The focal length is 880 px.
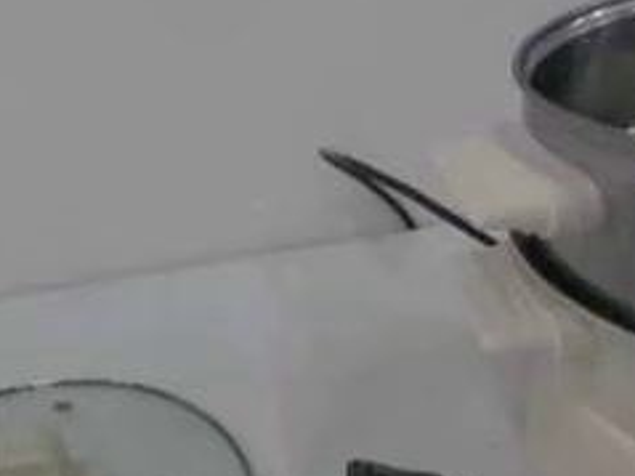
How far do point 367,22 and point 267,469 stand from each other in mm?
353

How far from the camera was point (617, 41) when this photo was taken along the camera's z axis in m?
0.490

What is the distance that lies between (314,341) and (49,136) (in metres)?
0.267

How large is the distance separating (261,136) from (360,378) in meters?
0.225

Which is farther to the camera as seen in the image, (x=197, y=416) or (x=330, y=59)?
(x=330, y=59)

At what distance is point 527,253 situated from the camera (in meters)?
0.405

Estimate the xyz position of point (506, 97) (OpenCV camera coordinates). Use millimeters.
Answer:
(142, -110, 738)

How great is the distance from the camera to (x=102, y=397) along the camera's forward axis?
0.585m

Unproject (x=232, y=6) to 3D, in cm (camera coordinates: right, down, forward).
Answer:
(-6.6, -17.4, 66.8)

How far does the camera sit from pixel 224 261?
75.5cm

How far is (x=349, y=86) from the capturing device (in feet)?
2.329

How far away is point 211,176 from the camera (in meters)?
0.722

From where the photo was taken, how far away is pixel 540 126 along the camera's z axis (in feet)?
1.231

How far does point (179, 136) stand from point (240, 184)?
0.065 meters

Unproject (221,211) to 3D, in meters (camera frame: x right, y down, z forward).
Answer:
(-0.082, -0.022, 0.736)

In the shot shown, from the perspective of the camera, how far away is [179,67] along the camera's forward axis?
680 millimetres

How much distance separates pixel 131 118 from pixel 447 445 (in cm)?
34.8

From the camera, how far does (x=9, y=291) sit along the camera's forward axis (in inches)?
28.81

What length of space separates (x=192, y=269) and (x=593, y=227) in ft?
1.467
